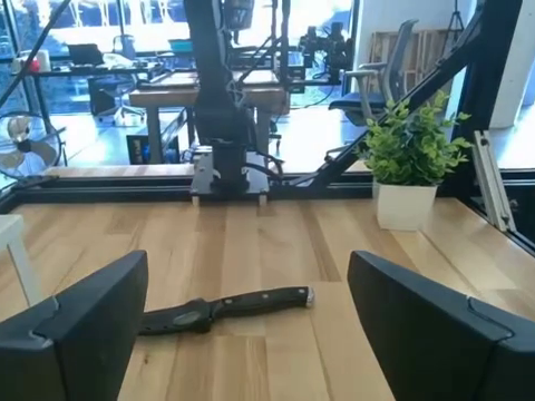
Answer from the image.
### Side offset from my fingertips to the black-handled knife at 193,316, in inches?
1.4in left, more or less.

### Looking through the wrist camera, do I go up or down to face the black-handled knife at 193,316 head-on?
Down, toward the black-handled knife at 193,316.

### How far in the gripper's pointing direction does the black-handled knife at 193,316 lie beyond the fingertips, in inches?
Roughly 7.0in ahead of the tips.

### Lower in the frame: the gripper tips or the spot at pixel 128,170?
The gripper tips are lower in the frame.

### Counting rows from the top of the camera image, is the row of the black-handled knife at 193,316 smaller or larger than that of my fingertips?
The row number is larger for the black-handled knife at 193,316.

